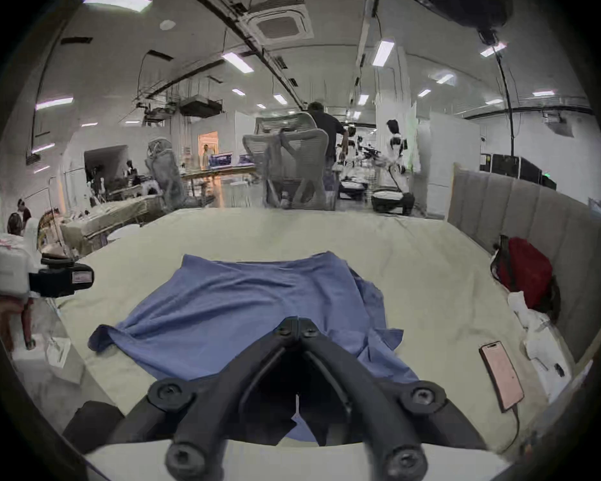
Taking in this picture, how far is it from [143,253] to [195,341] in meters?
0.573

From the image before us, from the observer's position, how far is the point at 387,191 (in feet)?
9.013

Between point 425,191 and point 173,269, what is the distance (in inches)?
133.73

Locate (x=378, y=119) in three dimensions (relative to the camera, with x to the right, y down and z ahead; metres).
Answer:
(2.428, -3.748, 4.542)

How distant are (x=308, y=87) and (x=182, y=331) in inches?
326.64

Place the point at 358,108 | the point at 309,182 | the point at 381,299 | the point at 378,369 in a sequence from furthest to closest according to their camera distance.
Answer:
1. the point at 358,108
2. the point at 309,182
3. the point at 381,299
4. the point at 378,369

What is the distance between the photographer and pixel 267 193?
1.228 metres

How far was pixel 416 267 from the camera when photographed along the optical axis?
0.497 meters

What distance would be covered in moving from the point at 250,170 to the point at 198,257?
160.1 cm

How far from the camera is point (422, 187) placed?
266.8 centimetres

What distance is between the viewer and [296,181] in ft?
3.570

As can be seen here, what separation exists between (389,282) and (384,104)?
6191mm

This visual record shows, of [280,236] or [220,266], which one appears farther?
[280,236]

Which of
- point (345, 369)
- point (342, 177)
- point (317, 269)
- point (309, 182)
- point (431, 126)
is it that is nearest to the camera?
point (345, 369)

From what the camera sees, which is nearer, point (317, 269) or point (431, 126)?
point (317, 269)

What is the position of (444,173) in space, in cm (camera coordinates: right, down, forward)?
(232.5, -106.9, 221.5)

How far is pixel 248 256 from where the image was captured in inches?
23.19

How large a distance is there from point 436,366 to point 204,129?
27.727 feet

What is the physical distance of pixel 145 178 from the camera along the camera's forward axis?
2118 millimetres

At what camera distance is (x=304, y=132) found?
83.4cm

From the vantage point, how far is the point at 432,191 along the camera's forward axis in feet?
7.936

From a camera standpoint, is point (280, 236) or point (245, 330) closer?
point (245, 330)

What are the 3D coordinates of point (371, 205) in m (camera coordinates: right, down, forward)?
(1.313, -0.640, 3.183)
